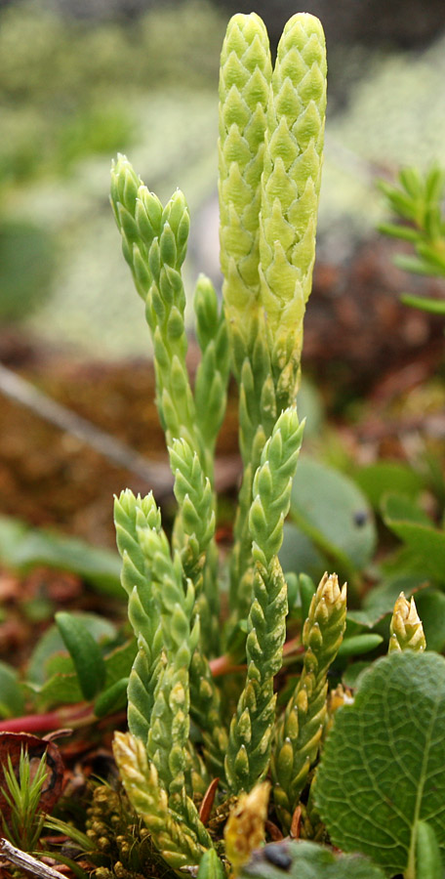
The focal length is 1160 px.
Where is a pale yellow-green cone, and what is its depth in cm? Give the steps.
Location: (292, 188)
Opposite edges: (283, 402), (303, 13)
Apparent size = sqrt((303 - 283)**2 + (402 - 13)**2) = 390 px
Physical size ~ 2.3 cm
Distance = focal length * physical size / apparent size = 1160 * 2.3 / 390 = 6.8 cm
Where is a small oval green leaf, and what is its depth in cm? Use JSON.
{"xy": [83, 653], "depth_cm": 7.8}
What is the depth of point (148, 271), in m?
0.073
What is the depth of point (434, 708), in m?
0.064
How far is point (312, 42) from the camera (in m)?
0.067
